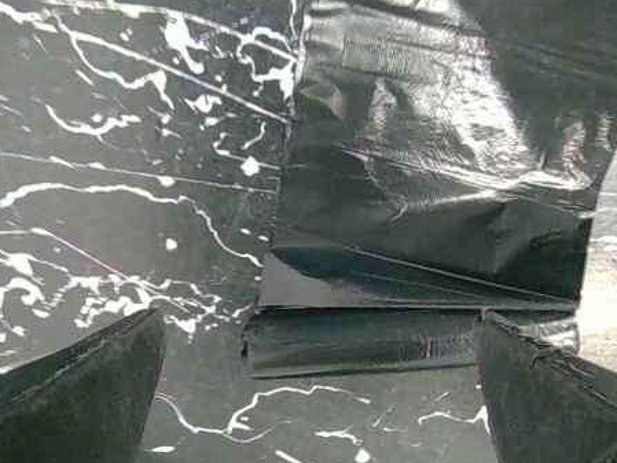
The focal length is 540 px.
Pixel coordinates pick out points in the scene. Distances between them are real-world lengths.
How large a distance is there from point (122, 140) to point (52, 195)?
42mm

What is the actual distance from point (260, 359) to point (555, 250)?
127 mm

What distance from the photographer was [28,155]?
0.232m

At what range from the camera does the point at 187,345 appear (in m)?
0.239

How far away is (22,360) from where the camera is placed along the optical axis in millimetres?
257

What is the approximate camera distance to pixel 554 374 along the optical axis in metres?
0.096

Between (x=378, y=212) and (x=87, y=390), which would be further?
(x=378, y=212)

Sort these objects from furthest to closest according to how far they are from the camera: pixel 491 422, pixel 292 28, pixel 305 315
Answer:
pixel 305 315 → pixel 292 28 → pixel 491 422

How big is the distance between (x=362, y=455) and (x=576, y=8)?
0.196 metres

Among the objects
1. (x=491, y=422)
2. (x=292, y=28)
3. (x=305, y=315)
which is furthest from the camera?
(x=305, y=315)

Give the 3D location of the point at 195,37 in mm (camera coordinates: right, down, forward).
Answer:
(-43, -74, 208)

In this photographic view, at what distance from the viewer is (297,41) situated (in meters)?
0.201

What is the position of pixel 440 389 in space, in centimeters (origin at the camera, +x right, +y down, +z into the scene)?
(5.6, 6.7, 22.2)

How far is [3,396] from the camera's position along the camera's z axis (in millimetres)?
84

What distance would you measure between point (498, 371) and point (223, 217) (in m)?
0.131

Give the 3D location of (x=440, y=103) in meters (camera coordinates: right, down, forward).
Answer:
(0.048, -0.047, 0.197)

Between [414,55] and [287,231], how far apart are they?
0.270 feet

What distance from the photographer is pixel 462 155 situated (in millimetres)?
200

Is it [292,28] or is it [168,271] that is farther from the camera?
[168,271]

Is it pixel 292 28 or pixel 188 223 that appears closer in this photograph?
pixel 292 28

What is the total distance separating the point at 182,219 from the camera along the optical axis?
0.226 m

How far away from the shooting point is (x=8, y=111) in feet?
0.751

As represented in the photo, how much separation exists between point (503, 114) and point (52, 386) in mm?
169
